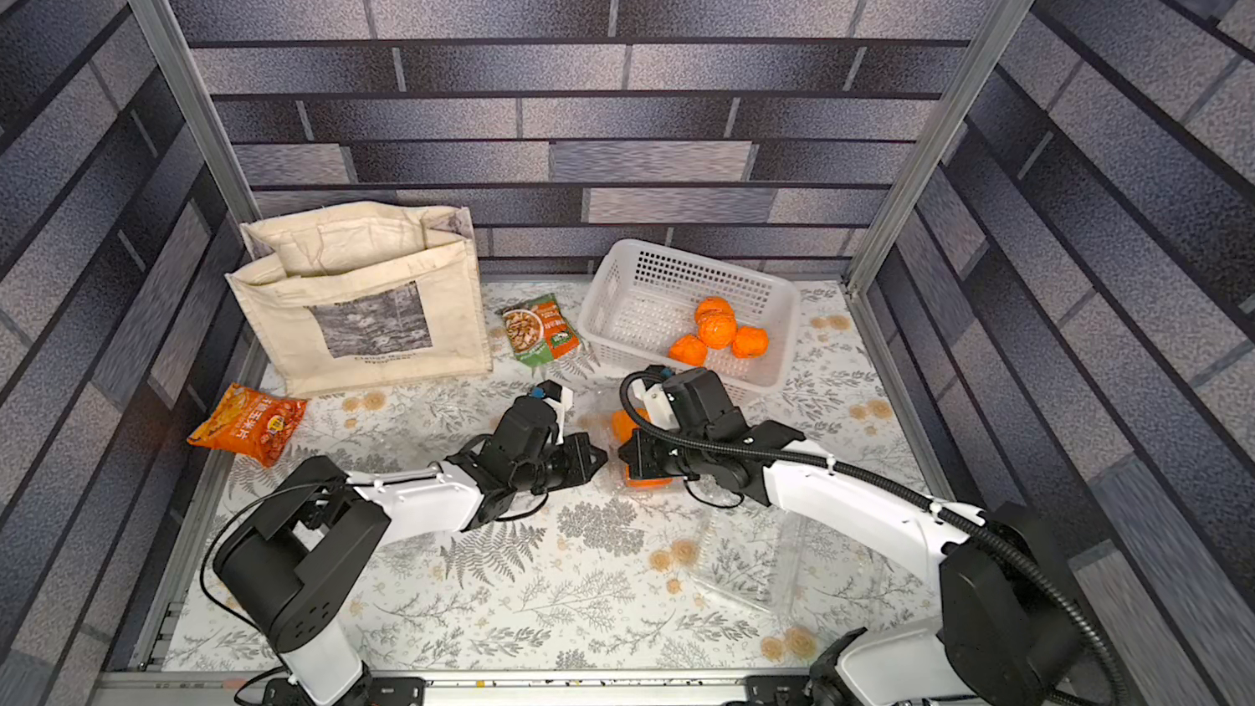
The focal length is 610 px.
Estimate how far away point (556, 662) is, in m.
0.792
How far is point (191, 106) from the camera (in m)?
0.948
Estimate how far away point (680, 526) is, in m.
0.912
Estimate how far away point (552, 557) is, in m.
0.883
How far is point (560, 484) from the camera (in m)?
0.810
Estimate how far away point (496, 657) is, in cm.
80.0
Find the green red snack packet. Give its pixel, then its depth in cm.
(538, 330), 112.5 cm
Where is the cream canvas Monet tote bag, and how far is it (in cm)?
(342, 296), 87.1 cm
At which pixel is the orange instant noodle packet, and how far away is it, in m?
(247, 422), 0.974 m
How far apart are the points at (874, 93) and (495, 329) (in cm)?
75.0
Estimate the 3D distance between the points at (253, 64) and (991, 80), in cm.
112.1
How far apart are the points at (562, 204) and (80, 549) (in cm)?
88.8
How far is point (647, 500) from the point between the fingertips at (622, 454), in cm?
11.6
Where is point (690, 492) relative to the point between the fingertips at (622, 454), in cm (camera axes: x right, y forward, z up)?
6.9, -11.4, -2.5
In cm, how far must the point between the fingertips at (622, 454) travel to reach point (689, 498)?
14.0
